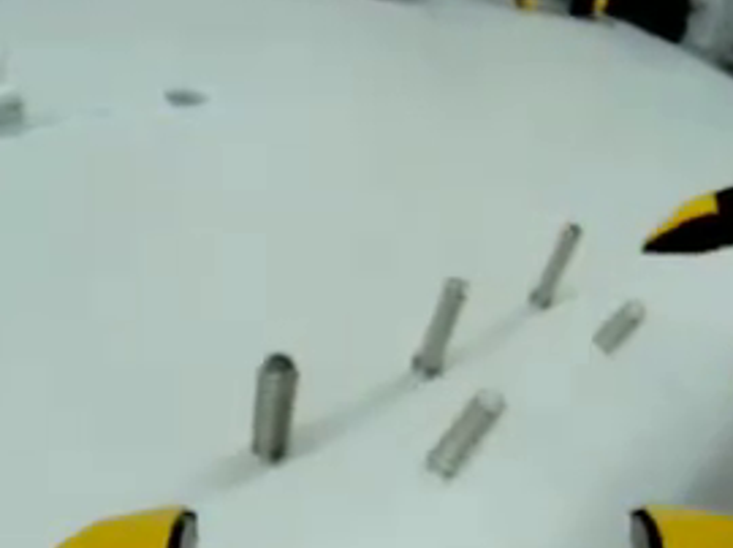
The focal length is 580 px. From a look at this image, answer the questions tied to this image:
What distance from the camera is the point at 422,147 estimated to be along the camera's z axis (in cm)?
50.5

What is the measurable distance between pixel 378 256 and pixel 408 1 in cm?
85.5

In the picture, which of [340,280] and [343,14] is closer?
[340,280]

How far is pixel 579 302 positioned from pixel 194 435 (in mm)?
258

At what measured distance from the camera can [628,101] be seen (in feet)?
2.661

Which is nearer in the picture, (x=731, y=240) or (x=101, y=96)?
(x=731, y=240)

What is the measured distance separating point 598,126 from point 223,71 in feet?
1.500

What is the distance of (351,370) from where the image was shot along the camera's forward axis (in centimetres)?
28.8

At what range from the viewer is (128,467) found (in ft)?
0.718

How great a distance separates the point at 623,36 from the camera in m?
1.373

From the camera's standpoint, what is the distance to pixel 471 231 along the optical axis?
1.345 ft

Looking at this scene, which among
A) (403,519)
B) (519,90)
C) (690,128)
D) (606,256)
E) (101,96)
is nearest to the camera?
(403,519)

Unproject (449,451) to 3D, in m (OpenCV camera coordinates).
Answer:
(0.036, 0.080, 0.250)

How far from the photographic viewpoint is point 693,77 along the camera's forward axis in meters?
1.172

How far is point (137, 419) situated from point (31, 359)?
0.066m

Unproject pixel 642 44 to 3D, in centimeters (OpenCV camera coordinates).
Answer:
(74.7, -62.3, 135.5)

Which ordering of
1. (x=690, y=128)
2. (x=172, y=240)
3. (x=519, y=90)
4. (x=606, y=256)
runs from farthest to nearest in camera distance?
(x=690, y=128) > (x=519, y=90) > (x=606, y=256) > (x=172, y=240)

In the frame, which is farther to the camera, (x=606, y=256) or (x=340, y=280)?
(x=606, y=256)

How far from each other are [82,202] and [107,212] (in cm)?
2.2

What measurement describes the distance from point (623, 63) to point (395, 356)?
39.57 inches

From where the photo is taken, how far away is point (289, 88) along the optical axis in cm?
55.4

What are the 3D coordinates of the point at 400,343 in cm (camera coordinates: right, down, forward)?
(1.8, 3.7, 30.9)

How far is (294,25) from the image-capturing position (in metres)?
0.741
